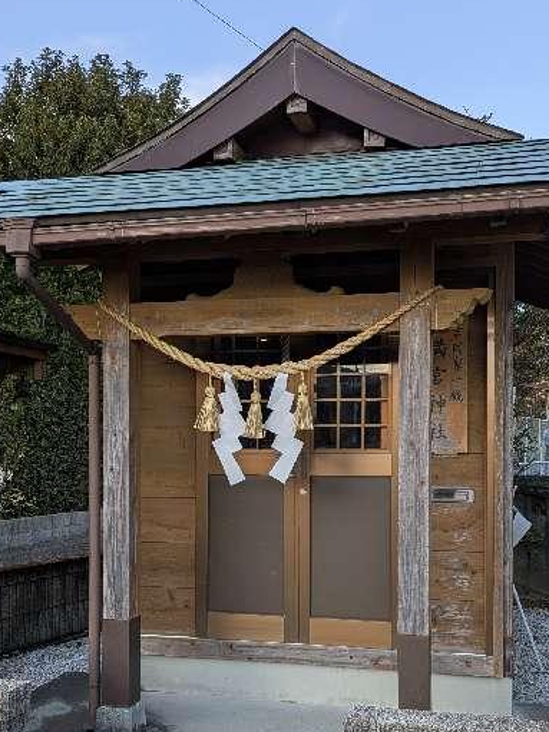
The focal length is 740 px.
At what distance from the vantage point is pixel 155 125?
15.4 metres

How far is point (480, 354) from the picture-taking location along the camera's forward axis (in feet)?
17.2

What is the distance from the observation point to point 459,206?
12.3 ft

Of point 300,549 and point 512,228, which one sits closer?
point 512,228

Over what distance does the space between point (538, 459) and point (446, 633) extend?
18.0m

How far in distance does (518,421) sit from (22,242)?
20.8 m

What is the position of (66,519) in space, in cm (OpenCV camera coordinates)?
(-358, 264, 1250)

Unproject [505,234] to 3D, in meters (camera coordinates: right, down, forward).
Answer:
(1.27, -0.71, 4.17)

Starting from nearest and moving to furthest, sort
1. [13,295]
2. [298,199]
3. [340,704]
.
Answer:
[298,199]
[340,704]
[13,295]

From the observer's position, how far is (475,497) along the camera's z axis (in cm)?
504

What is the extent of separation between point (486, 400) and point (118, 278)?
2.57 m

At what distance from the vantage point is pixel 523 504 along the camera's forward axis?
11677mm

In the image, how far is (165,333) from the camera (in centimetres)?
458

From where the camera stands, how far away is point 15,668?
6.76 m

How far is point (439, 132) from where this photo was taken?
196 inches

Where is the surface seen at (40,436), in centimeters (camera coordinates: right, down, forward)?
(-392, 119, 1236)

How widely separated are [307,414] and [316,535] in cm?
119

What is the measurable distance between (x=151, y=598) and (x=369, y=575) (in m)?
1.64

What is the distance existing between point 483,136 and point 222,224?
2.01 metres

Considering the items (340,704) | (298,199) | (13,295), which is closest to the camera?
(298,199)

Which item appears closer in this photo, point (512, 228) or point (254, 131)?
point (512, 228)

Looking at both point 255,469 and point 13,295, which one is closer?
point 255,469

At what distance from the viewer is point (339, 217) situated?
3.88 meters
